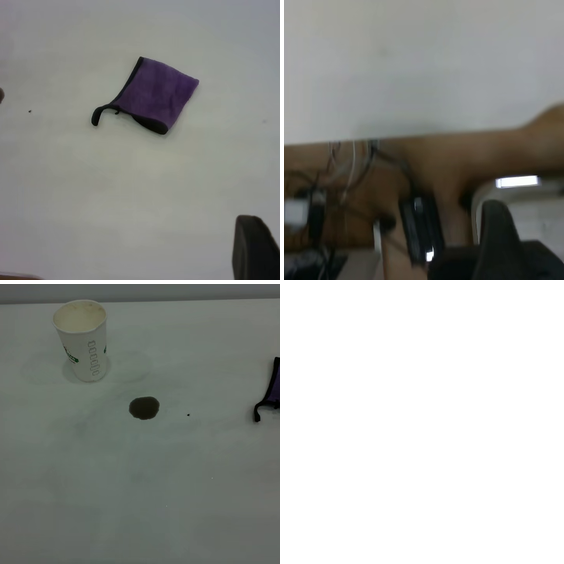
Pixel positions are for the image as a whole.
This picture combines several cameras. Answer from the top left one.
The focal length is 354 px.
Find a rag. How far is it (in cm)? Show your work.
Position in the image: (156, 96)
Opposite edges: (122, 88), (175, 121)
Span in pixels = sqrt((175 - 122)**2 + (121 - 88)**2) = 62 px
True span ~ 10.5 cm
Depth = focal length * true span / span in pixels = 354 * 10.5 / 62 = 60.0 cm
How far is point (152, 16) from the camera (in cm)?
67.1
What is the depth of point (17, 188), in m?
0.496
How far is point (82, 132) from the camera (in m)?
0.544
